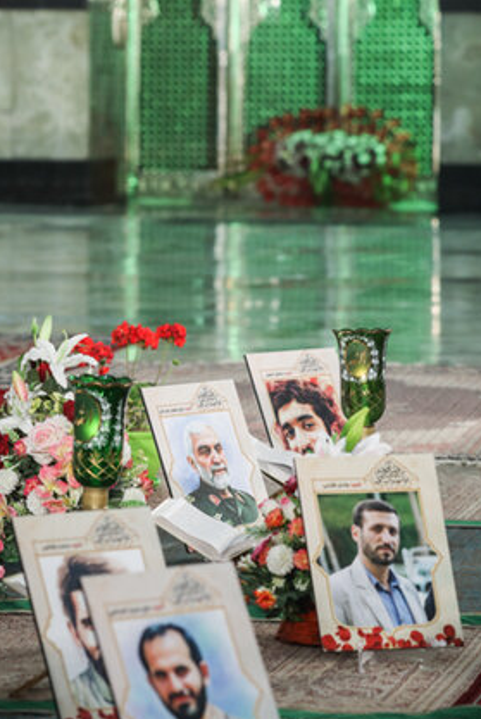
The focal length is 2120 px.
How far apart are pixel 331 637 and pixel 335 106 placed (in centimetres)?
1561

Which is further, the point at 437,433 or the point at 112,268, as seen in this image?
the point at 112,268

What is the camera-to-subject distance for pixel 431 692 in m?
4.01

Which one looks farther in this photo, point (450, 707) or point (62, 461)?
point (62, 461)

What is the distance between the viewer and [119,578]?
128 inches

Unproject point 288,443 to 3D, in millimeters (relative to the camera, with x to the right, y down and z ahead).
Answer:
(116, 203, 5089)

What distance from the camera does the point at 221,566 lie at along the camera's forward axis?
3335 mm

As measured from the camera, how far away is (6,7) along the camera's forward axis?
18525 millimetres

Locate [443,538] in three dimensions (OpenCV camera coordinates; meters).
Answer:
(0.41, 0.36, 4.30)

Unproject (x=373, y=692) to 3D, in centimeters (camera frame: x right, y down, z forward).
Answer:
(25, 63, 403)

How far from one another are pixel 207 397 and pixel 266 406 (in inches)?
7.5

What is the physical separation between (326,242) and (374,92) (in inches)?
203

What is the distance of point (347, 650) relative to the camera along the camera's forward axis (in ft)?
14.0

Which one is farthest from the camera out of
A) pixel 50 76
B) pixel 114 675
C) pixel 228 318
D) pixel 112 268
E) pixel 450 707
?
pixel 50 76

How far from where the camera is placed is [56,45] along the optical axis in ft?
61.0

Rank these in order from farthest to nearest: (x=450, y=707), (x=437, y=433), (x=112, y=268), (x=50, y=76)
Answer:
(x=50, y=76)
(x=112, y=268)
(x=437, y=433)
(x=450, y=707)

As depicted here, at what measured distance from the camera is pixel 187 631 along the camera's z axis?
3.27 metres

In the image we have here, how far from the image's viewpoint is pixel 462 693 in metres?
4.01

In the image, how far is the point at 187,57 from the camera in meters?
19.8

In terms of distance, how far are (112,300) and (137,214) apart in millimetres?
7229

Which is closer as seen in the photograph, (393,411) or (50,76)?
(393,411)

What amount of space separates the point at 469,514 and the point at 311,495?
154cm

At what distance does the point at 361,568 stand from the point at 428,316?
6241mm
